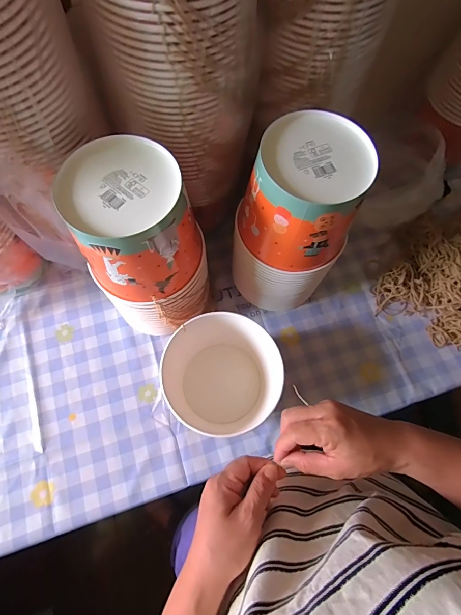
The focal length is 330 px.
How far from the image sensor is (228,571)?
28.3 centimetres

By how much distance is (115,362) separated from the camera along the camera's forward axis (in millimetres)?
578

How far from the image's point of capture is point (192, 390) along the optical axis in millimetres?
556

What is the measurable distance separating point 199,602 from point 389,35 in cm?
87.9

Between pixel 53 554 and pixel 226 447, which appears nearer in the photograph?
pixel 226 447

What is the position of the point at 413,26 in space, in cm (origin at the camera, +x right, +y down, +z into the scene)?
(32.0, -49.1, 57.9)

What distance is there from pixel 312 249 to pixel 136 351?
353 mm

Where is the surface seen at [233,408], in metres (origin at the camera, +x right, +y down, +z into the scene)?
(0.006, 0.168, 0.553)

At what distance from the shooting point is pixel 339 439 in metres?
0.308

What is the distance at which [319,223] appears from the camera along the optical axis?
37.1 centimetres

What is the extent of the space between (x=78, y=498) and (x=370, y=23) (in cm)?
71.6

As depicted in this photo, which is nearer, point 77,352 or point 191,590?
point 191,590

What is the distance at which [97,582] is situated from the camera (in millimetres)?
1115

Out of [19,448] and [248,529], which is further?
[19,448]

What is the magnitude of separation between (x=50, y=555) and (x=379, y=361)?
4.324 feet

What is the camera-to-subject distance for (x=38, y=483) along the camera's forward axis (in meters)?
0.512

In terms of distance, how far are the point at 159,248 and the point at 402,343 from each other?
1.588ft

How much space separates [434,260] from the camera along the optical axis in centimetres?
60.8

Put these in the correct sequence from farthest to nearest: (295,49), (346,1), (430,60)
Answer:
(430,60), (295,49), (346,1)

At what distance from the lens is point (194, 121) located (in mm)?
381

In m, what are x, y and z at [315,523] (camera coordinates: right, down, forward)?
(0.083, 0.210, 0.322)

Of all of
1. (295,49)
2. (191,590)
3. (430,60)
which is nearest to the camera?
(191,590)

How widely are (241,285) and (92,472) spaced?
0.391 metres
